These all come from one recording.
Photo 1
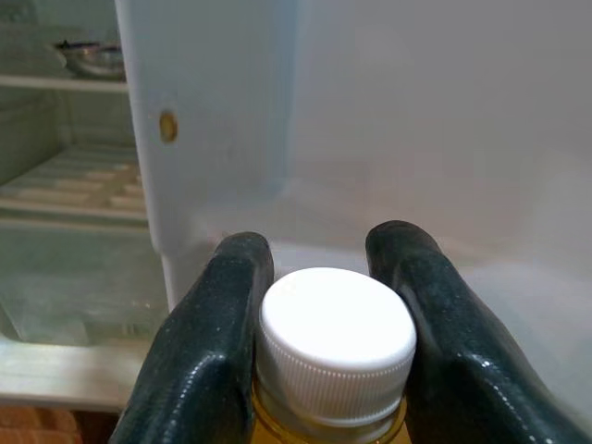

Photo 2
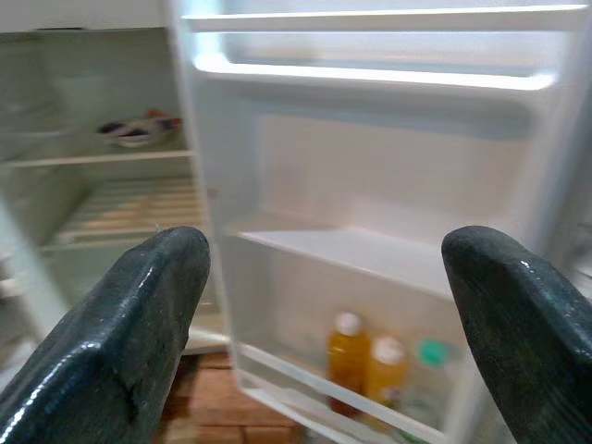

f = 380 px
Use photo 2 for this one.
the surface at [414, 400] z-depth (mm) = 502
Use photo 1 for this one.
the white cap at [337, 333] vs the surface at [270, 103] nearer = white cap at [337, 333]
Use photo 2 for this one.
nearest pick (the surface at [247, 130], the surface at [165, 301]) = surface at [165, 301]
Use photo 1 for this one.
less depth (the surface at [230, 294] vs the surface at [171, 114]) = surface at [230, 294]
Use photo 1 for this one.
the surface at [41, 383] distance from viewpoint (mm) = 536
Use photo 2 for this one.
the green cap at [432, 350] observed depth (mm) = 468
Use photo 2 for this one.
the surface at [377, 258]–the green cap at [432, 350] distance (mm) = 146
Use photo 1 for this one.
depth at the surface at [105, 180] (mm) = 547
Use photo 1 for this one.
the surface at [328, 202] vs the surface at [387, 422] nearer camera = surface at [387, 422]
